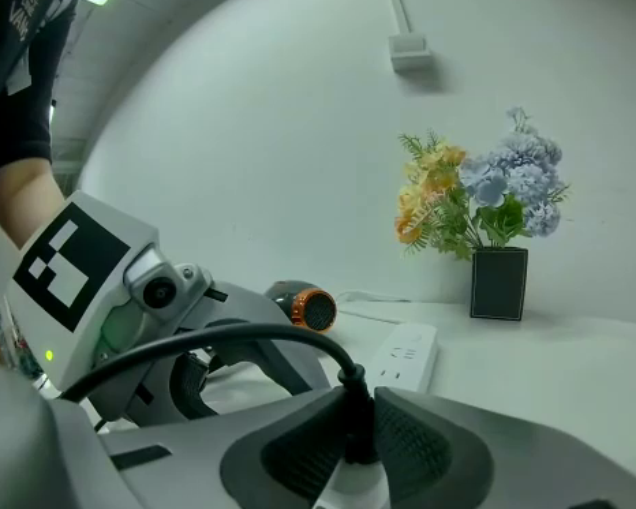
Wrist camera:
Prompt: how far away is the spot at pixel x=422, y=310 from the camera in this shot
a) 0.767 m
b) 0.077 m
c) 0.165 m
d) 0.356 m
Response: d

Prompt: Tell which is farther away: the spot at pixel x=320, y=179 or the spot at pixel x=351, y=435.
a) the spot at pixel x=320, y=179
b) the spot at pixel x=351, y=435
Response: a

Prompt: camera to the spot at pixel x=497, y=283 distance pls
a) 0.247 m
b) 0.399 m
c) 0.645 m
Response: a

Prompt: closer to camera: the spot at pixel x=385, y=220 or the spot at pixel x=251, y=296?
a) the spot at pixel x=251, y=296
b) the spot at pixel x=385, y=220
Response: a

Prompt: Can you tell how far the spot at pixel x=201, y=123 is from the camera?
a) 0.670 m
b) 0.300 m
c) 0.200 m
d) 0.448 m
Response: a

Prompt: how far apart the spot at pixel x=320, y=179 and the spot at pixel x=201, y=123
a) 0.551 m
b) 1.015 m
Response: a

